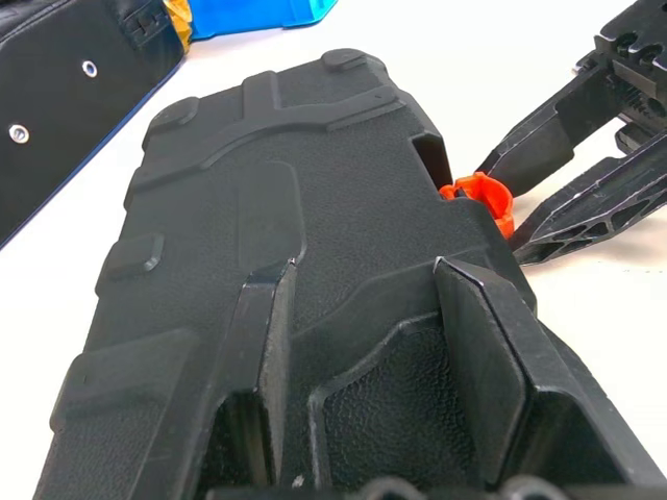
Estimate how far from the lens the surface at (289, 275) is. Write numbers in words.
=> eleven centimetres
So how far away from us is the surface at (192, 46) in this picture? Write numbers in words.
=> forty-eight centimetres
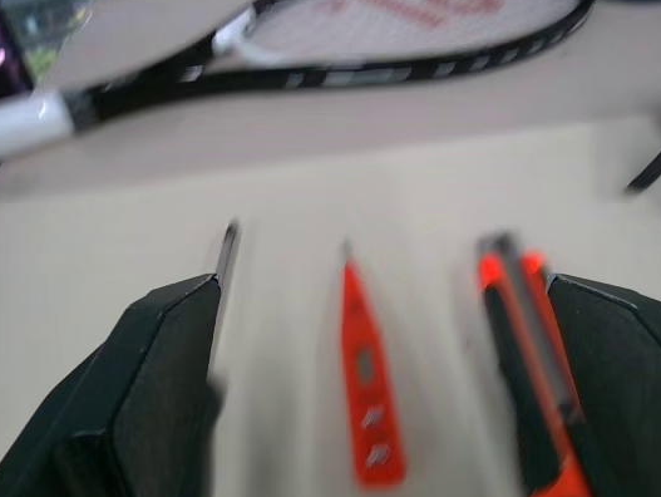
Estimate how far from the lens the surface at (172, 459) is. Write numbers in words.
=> seven centimetres
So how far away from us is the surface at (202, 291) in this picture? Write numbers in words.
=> nine centimetres
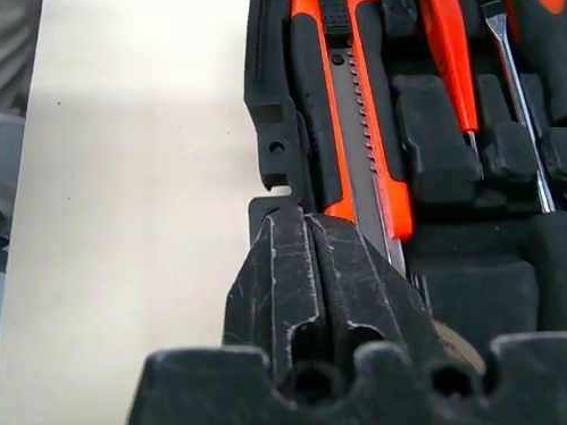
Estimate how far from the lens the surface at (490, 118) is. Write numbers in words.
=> sixteen centimetres
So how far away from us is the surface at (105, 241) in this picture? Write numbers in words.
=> sixteen centimetres
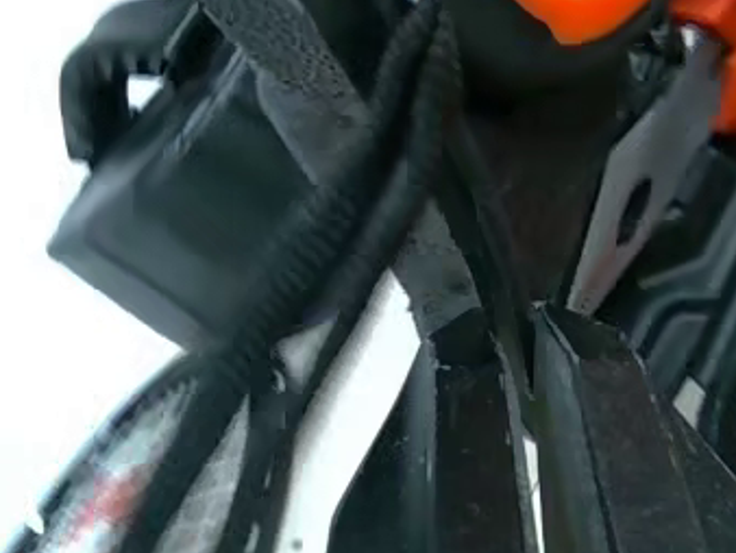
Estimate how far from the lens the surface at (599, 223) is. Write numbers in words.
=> thirteen centimetres
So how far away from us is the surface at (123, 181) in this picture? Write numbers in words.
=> thirty-eight centimetres
